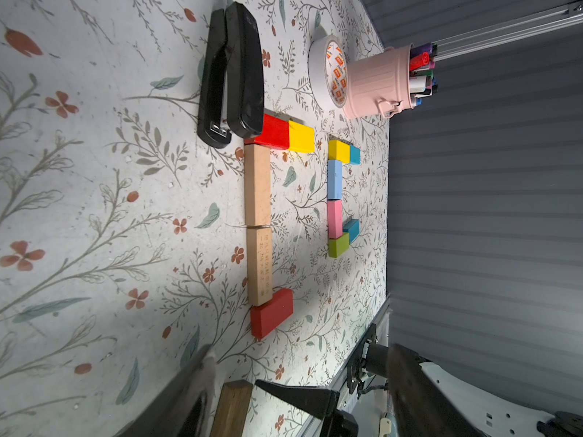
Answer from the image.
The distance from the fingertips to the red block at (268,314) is 0.180 metres.
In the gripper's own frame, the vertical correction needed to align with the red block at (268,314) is 0.119 metres down.
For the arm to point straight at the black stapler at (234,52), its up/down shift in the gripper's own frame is 0.110 metres up.
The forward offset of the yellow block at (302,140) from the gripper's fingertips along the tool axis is 0.251 metres.
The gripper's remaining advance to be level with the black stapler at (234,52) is 0.157 metres.
